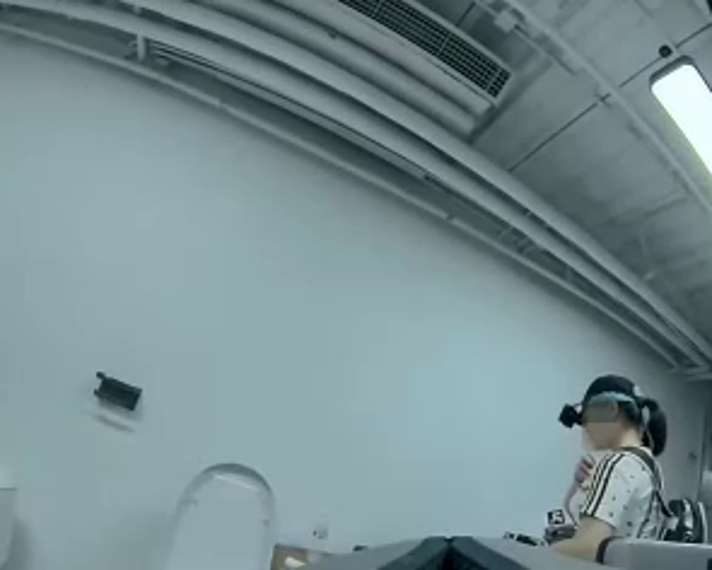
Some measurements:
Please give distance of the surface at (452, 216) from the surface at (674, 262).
1.63 m
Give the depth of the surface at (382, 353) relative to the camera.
1.72 m
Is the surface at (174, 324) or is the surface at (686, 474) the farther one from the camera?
the surface at (686, 474)
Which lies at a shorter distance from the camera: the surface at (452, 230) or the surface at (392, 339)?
the surface at (392, 339)
